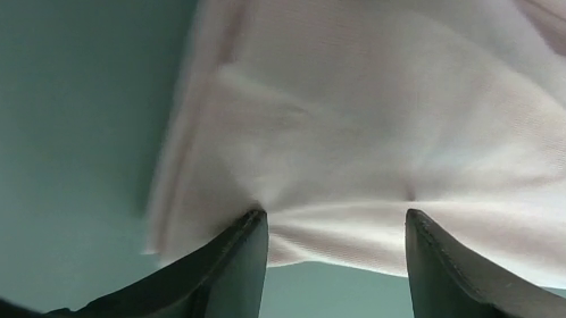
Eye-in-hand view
How far should the end effector advance along its axis to be level with the cloth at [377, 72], in millimetres? Number only.
14
Tell me if the tool tip is pointed at the cloth with no more than 35 millimeters of miss.
No.
